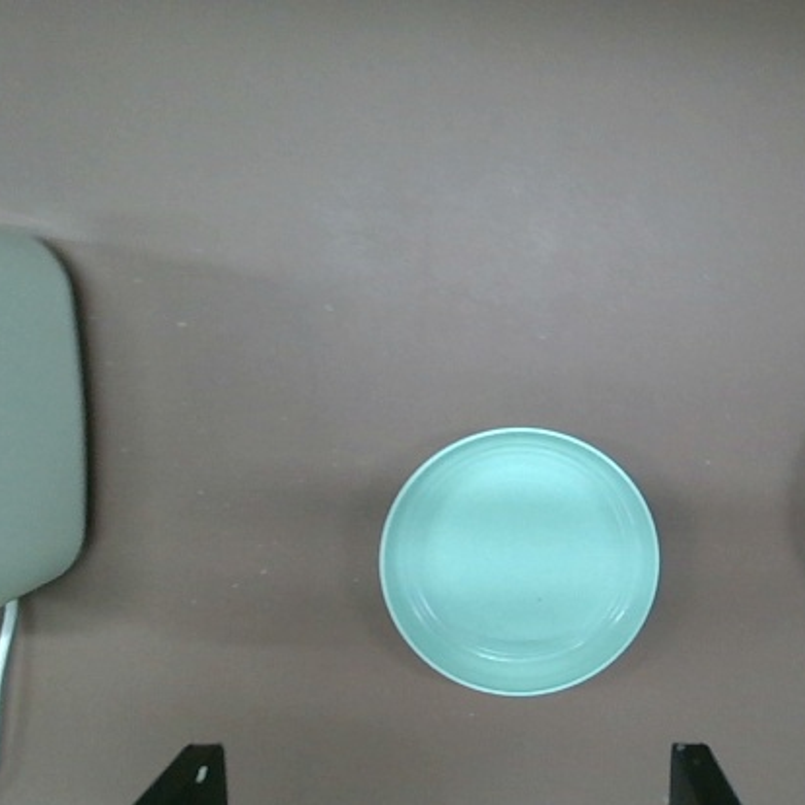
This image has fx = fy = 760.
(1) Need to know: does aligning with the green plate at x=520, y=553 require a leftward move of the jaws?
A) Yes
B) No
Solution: B) No
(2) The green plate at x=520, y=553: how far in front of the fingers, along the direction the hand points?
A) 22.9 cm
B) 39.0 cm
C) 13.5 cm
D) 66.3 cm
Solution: B) 39.0 cm
